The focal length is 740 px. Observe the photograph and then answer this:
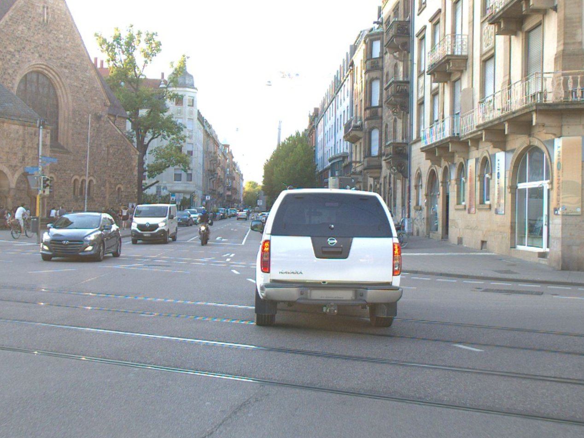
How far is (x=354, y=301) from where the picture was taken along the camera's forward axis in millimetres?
8775

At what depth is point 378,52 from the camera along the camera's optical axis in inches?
2237

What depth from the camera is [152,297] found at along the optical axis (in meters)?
13.3

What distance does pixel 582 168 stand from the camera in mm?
21939

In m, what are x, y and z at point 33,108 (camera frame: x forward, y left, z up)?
(61.08, 21.31, 8.69)

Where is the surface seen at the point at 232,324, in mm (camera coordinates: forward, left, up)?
(10212, 818, -1382)

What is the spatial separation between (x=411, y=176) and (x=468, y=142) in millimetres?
12859

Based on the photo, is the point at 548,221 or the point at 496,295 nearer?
the point at 496,295

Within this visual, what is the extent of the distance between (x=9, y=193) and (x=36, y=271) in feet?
104

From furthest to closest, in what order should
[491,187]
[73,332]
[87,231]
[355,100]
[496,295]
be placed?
[355,100] > [491,187] > [87,231] > [496,295] > [73,332]

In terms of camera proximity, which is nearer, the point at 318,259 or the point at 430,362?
the point at 430,362

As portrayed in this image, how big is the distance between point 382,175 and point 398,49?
10668 millimetres

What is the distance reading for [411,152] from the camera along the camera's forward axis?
1767 inches

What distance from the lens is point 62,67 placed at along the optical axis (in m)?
62.9

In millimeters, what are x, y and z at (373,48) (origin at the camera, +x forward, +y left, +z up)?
(57169, -6271, 12539)

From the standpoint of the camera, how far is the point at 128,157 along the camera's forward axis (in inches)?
2918

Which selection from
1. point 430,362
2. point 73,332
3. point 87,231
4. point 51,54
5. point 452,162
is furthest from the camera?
point 51,54

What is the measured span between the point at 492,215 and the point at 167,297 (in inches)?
734

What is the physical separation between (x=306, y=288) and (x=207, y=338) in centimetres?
140

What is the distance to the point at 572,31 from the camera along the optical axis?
22.0m

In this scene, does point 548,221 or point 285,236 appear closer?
point 285,236

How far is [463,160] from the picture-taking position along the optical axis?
3328cm

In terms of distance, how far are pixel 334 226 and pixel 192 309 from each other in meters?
3.55
